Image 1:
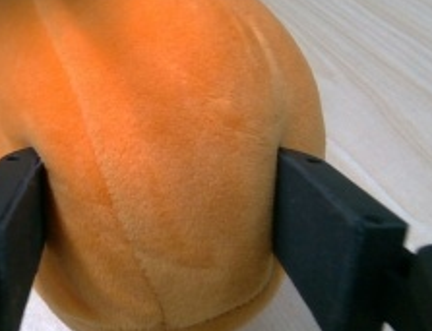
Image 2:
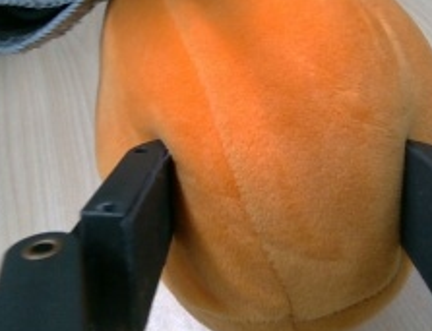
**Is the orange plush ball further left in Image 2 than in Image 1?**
No

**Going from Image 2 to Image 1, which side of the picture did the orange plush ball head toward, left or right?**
Left

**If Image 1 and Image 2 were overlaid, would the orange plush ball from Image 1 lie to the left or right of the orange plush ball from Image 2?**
Left

